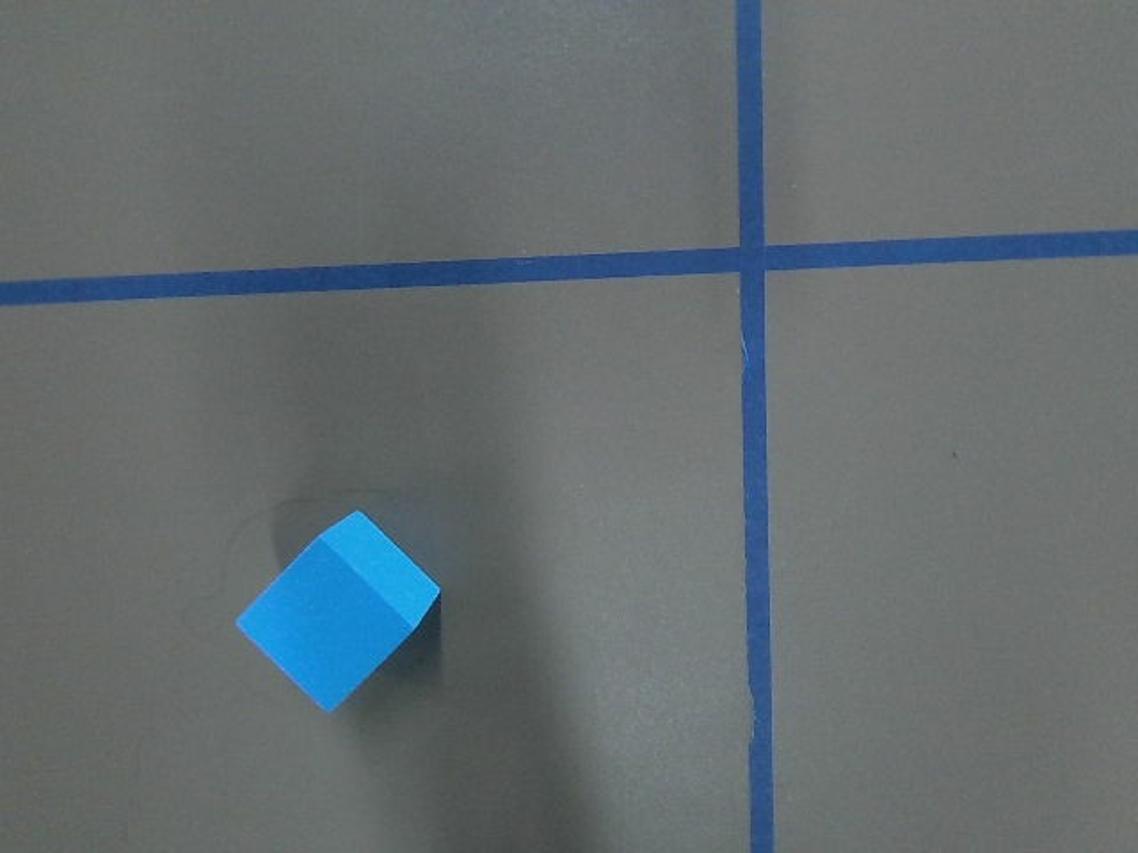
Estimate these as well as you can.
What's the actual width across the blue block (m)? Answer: About 0.065 metres
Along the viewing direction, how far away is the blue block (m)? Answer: About 0.304 metres
